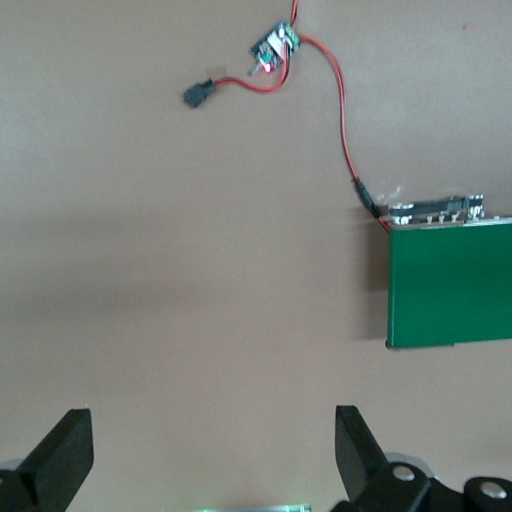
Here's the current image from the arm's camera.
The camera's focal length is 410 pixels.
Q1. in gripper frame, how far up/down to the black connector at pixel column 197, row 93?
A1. 228 mm up

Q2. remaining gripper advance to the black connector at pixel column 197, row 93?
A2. 336 mm

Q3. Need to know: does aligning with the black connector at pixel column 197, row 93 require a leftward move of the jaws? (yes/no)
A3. Yes

